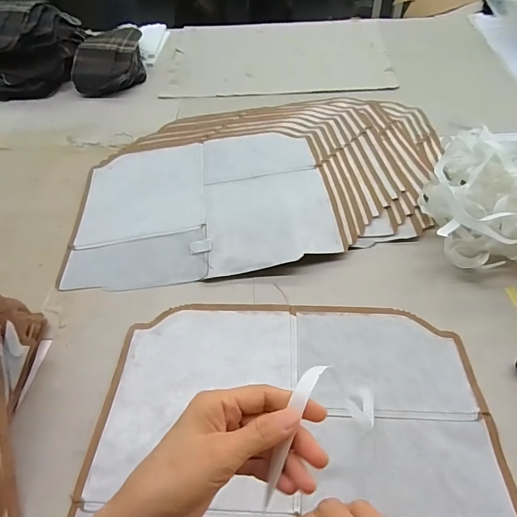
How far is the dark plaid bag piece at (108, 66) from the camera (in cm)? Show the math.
Opposite edges: (71, 71), (146, 71)
Actual size ≈ 18.4 cm
Apparent size = 146 − 71 = 75 px
Focal length ≈ 370 px
Distance = focal length × actual size ÷ apparent size = 370 × 18.4 ÷ 75 = 90.8 cm
